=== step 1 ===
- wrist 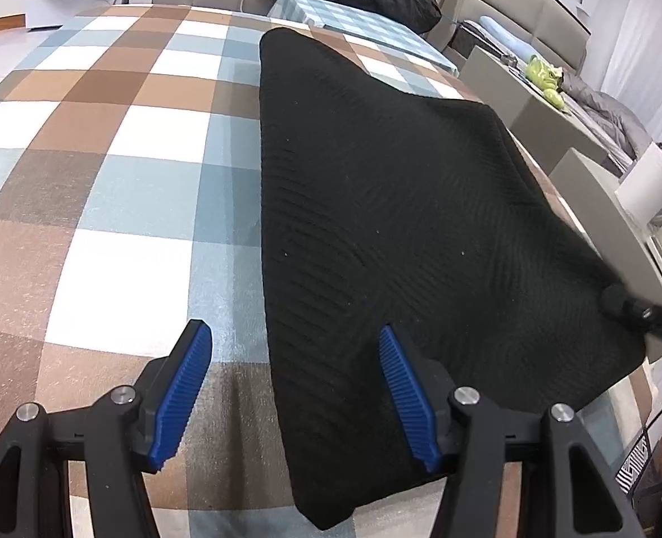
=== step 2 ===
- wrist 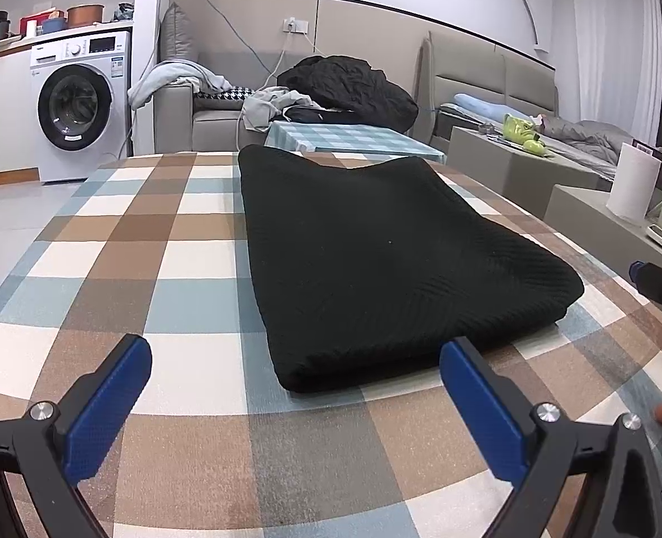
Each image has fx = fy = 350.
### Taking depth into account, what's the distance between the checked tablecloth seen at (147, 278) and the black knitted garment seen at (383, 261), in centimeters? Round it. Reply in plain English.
Approximately 21 centimetres.

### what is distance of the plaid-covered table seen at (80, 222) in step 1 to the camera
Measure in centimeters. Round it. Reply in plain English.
It's roughly 16 centimetres from the lens.

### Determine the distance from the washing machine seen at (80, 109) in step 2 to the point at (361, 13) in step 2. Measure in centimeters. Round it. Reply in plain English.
The distance is about 213 centimetres.

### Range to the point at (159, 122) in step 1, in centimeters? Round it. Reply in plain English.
Depth: 23 centimetres.

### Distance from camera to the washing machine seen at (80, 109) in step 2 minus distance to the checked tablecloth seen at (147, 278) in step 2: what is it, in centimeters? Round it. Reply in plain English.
122 centimetres farther.

